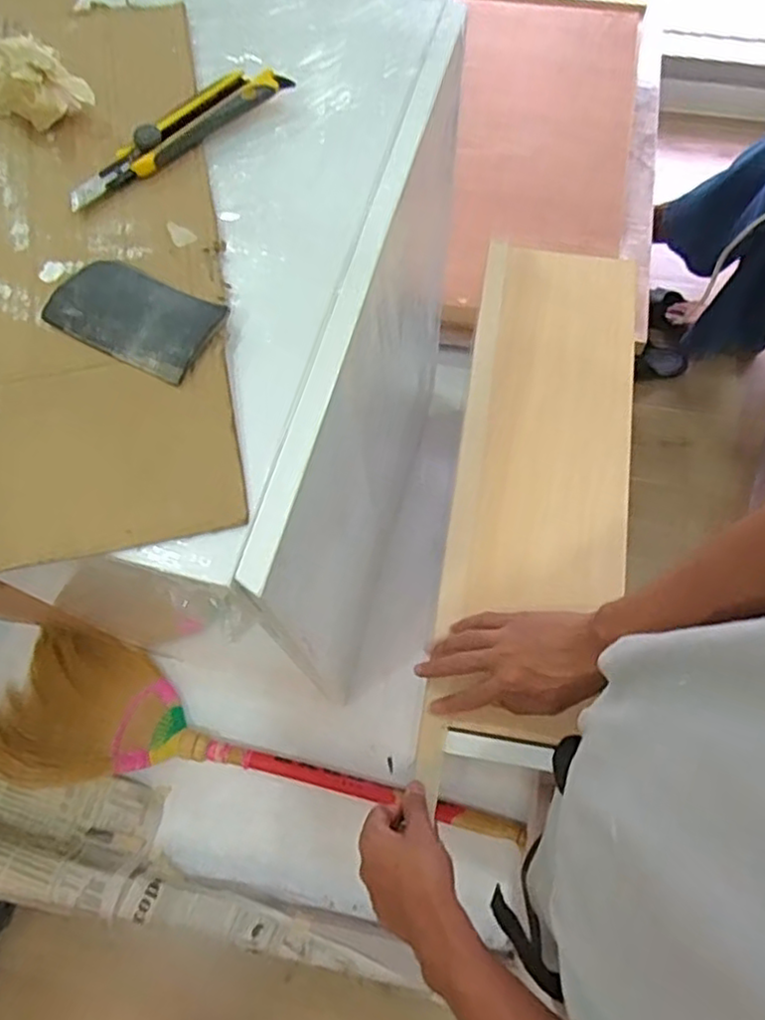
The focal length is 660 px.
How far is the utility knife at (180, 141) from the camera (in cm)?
51.9
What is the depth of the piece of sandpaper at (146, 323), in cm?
45.6
